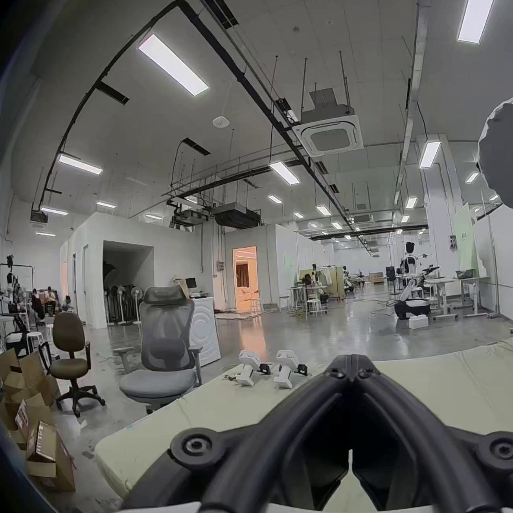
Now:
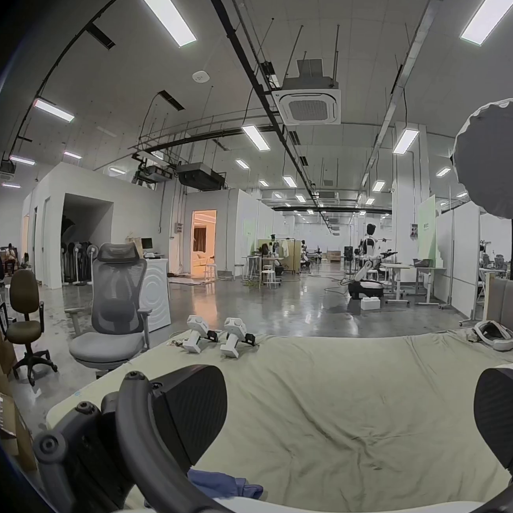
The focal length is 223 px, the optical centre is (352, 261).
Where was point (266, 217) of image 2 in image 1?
[305, 248]
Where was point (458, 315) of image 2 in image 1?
[508, 322]
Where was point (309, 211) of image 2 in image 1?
[347, 237]
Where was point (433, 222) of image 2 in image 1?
[470, 230]
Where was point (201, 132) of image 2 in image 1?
[230, 173]
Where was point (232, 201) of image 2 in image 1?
[270, 236]
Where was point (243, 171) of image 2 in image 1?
[276, 206]
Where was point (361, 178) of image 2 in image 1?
[393, 197]
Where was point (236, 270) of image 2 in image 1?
[281, 302]
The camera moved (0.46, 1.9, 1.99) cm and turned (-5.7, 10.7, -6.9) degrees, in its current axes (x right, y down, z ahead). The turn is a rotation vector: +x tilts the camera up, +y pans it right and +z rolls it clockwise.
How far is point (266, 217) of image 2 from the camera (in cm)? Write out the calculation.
Same point in image 1: (305, 248)
Lens distortion: too large to triangulate
Depth by eye ≈ 743.9 cm
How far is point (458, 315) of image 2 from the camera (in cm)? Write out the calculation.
Same point in image 1: (508, 322)
Lens distortion: too large to triangulate
Depth by eye ≈ 333.7 cm
